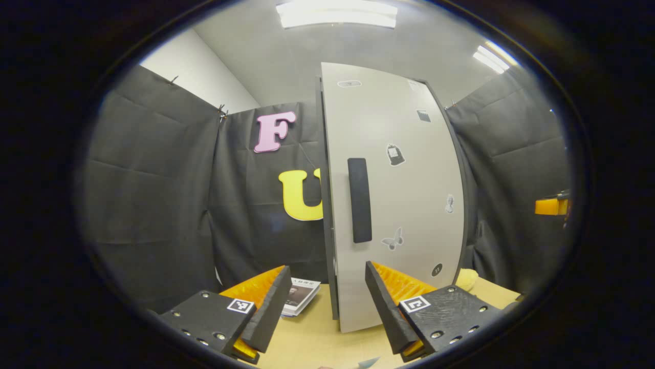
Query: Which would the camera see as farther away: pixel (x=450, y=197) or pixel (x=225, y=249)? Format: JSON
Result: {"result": "pixel (x=225, y=249)"}
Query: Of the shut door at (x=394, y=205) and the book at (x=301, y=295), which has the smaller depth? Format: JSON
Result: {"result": "shut door"}
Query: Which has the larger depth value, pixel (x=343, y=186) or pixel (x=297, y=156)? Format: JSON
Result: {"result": "pixel (x=297, y=156)"}
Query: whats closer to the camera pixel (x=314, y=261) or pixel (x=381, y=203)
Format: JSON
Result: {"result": "pixel (x=381, y=203)"}
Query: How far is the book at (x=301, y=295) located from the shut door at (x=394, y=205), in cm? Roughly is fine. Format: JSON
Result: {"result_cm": 55}
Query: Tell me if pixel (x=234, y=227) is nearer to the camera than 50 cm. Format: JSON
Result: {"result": false}
